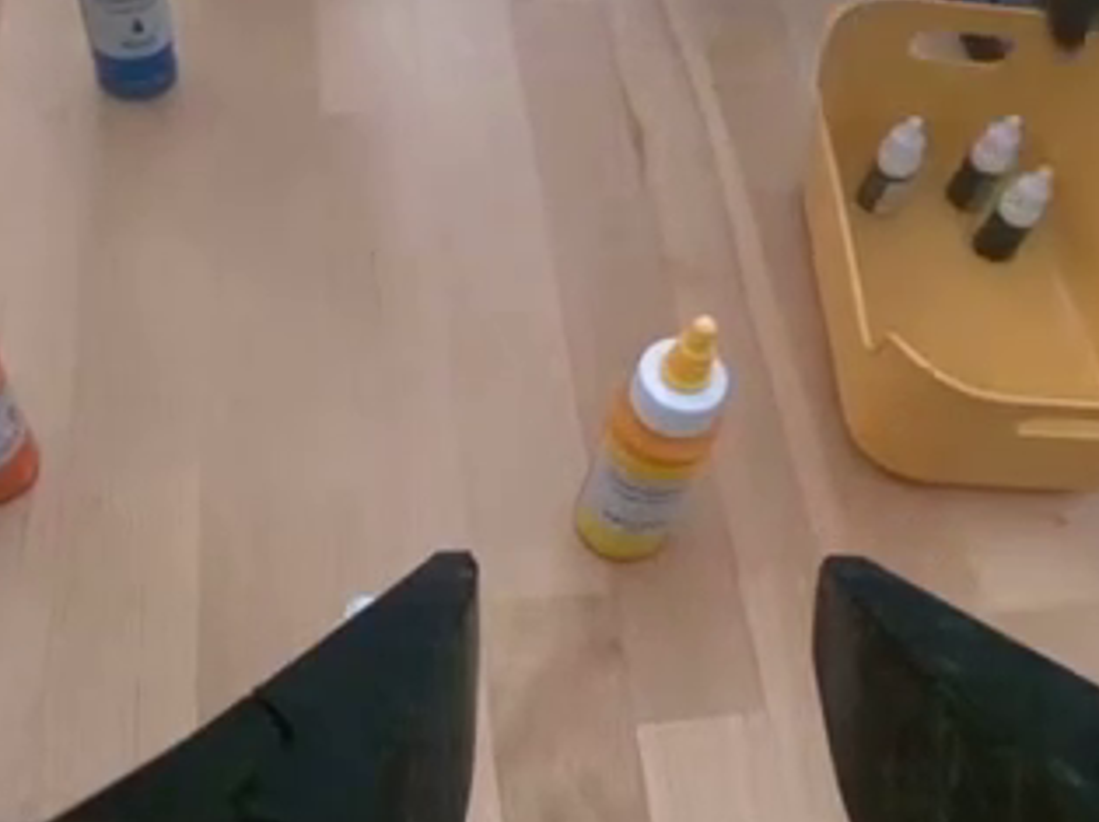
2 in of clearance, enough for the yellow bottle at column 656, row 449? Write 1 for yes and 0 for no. 1
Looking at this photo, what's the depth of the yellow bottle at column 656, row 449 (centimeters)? 34.6 cm
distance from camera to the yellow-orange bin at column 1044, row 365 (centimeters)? 47.8 cm
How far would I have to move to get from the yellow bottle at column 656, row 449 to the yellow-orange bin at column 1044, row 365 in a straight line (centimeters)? 22.4 cm
